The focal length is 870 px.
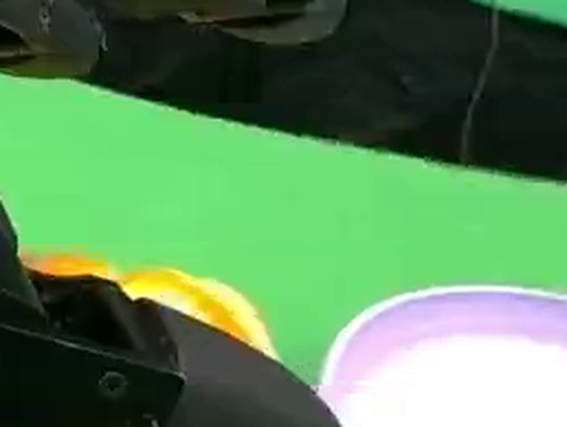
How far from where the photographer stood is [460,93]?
0.887 meters

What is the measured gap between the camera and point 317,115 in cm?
89.5

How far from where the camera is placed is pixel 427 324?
28.0 cm

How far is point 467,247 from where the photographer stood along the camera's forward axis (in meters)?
0.419

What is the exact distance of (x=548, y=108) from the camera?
89.3 centimetres

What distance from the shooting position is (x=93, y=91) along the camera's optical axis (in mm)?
537

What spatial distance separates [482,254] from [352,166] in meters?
0.109

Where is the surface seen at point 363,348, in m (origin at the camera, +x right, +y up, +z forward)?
(0.022, -0.038, 0.251)

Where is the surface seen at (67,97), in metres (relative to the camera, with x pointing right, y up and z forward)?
(-0.131, 0.070, 0.510)

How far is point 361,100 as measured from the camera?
890mm

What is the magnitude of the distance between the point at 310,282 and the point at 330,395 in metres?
0.126

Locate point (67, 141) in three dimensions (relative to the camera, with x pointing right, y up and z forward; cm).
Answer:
(-11.2, 3.7, 44.0)

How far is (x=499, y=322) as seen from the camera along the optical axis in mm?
296

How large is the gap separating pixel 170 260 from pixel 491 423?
132mm

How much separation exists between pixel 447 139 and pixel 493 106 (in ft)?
0.180

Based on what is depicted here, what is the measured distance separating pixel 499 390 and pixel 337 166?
0.232 metres

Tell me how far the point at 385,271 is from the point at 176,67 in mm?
556

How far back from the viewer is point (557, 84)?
88.4 centimetres
